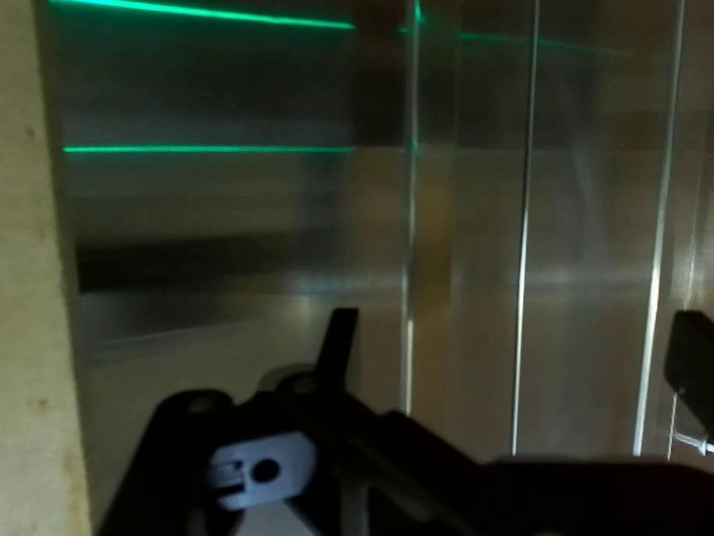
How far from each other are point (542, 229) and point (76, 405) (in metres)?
0.221

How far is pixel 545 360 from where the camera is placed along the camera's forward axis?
29.2cm

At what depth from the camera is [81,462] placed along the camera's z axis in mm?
123

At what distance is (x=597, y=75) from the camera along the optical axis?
0.282 meters

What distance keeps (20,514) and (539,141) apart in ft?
0.786

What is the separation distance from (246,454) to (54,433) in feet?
0.125

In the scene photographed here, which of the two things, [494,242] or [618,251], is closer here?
[494,242]

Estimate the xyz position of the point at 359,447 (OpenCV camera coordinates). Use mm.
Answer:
(1, 28, 90)

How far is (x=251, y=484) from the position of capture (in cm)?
11.6

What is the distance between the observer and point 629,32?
29.0cm

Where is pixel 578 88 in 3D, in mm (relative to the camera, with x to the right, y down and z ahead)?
(109, -88, 276)

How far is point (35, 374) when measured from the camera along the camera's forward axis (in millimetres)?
115

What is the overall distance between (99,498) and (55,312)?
1.73 inches

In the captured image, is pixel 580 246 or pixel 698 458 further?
pixel 698 458

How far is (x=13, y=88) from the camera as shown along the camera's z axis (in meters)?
0.105

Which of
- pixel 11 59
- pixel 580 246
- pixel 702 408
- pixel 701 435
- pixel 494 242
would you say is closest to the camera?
pixel 11 59

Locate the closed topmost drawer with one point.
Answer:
(212, 226)

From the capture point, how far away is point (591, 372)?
315 mm
